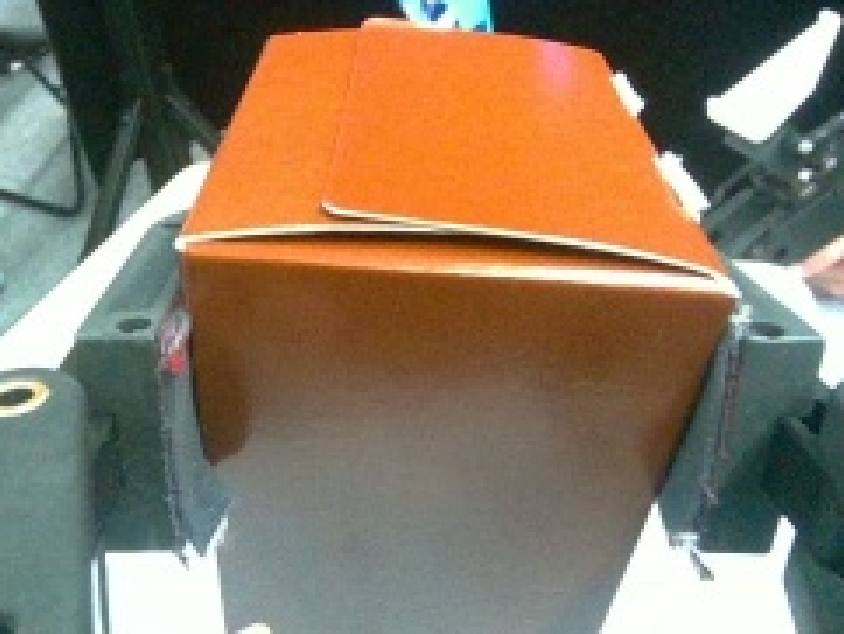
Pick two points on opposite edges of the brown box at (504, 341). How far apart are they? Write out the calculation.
Real span: about 5.3 cm
Edges: (194, 341), (716, 341)
Apparent span = 716 - 194 = 522 px
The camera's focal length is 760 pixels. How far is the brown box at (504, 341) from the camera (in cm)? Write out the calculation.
Depth = focal length * real span / apparent span = 760 * 5.3 / 522 = 7.7 cm
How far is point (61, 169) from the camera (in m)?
2.030
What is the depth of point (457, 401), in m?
0.082
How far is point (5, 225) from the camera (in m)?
1.815
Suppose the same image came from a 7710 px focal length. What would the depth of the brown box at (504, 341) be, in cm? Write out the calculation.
Depth = focal length * real span / apparent span = 7710 * 5.3 / 522 = 78.3 cm
